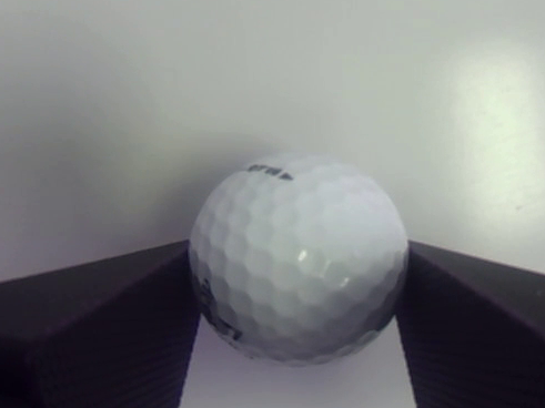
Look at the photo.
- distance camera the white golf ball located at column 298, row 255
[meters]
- Roughly 0.113 m from the viewpoint.
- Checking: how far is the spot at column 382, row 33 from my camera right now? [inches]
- Depth: 4.8 in.
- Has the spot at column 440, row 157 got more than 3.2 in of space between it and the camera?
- yep
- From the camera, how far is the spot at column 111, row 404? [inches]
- Depth: 3.2 in.
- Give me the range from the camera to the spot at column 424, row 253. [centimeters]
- 11.6 cm.
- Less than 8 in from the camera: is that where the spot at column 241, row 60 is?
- yep
